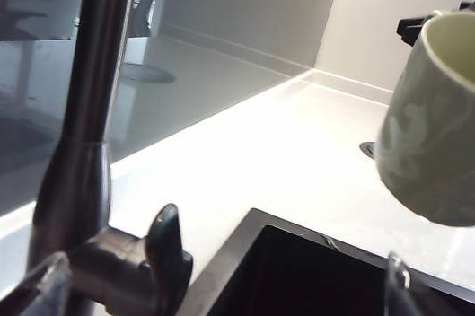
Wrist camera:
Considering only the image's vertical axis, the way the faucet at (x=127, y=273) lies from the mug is down.
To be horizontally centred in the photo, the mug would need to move left.
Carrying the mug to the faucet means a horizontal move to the left in the frame.
